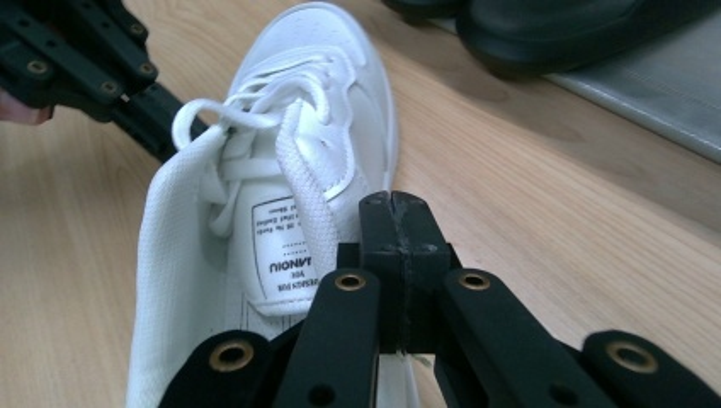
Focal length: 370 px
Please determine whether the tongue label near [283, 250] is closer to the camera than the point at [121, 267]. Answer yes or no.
yes
